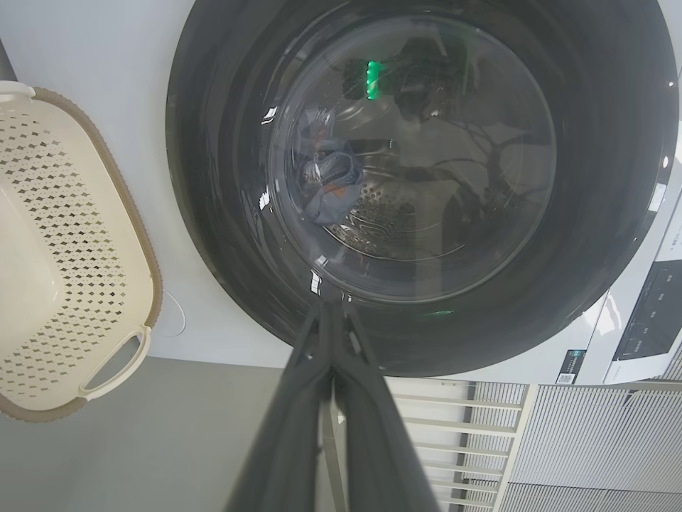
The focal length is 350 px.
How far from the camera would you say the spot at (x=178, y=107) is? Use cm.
32.4cm
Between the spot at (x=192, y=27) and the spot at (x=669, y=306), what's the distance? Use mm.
581mm
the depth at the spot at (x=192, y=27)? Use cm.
29.1cm
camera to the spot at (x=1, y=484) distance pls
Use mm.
369mm
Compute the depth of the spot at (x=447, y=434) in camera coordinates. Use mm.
587mm
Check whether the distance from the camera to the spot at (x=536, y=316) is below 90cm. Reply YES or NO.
YES
